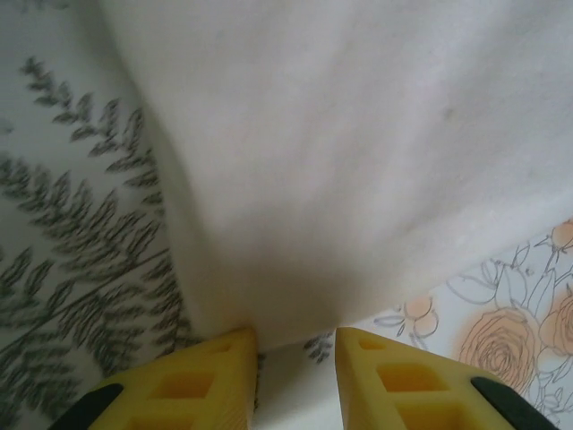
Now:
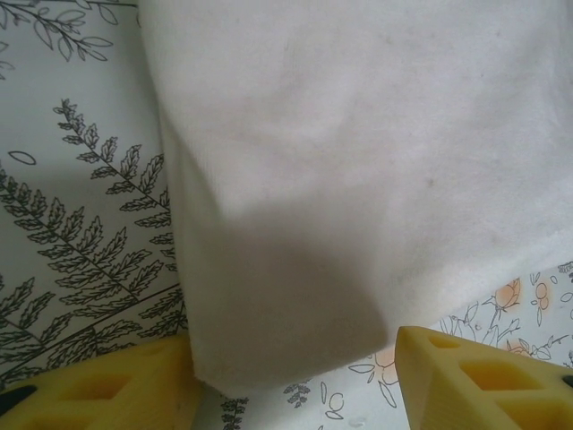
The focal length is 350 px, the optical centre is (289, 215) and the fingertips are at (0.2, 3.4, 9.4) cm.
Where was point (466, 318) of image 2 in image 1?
[514, 262]
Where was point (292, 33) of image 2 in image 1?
out of view
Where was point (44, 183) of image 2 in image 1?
[24, 151]
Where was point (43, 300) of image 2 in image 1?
[43, 268]
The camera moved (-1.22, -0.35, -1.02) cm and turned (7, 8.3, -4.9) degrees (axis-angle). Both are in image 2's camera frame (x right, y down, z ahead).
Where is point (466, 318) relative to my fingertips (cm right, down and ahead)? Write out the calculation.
Same point in image 1: (514, 262)
Lens distortion: small
Corrected for the turn = (514, 262) rotated by (-7, -8.3, 4.9) degrees = (447, 317)
Shift in x = 447 - 466 = -19 px
Pixels from centre = 447 - 289 = 158 px
Depth = (focal length * move right - pixels from centre * move ahead) / shift = (350 * (-1.22) - 158 * (-1.02)) / (-19) = (-427 - (-161.16)) / (-19) = -265.84 / (-19) = 14.0 cm
Right of the camera = (x - centre x) * depth / focal length = (466 - 289) * 14.0 / 350 = 7.1 cm
Down from the camera = (y - centre y) * depth / focal length = (318 - 215) * 14.0 / 350 = 4.1 cm
From the fingertips = (right, down, depth) - fingertips = (7.1, 4.1, 14.0) - (0.2, 3.4, 9.4) = (6.9, 0.7, 4.6) cm
Between the fingers? no
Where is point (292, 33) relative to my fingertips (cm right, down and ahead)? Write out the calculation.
Same point in image 1: out of view, so can't triangulate
Depth by eye ~ 9.9 cm
Right of the camera = (x - centre x) * depth / focal length = (292 - 289) * 9.9 / 350 = 0.1 cm
Down from the camera = (y - centre y) * depth / focal length = (33 - 215) * 9.9 / 350 = -5.1 cm
From the fingertips = (right, down, depth) - fingertips = (0.1, -5.1, 9.9) - (0.2, 3.4, 9.4) = (-0.1, -8.5, 0.5) cm
Between the fingers? no
